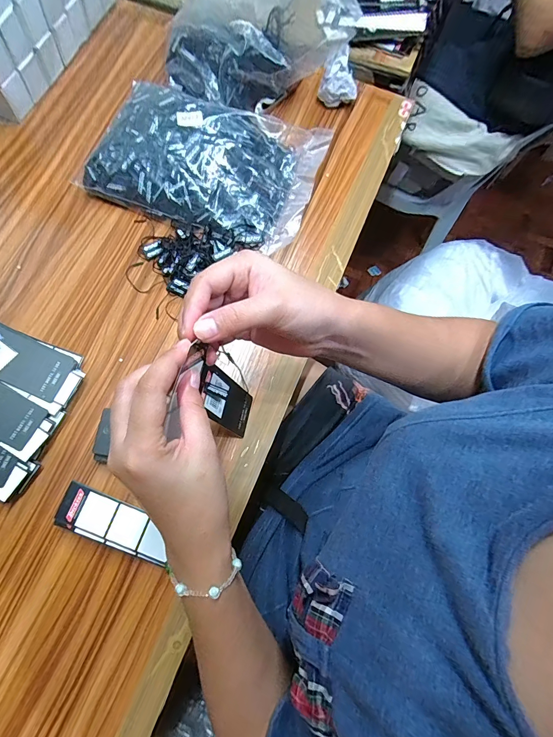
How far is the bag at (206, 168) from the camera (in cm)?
43.7
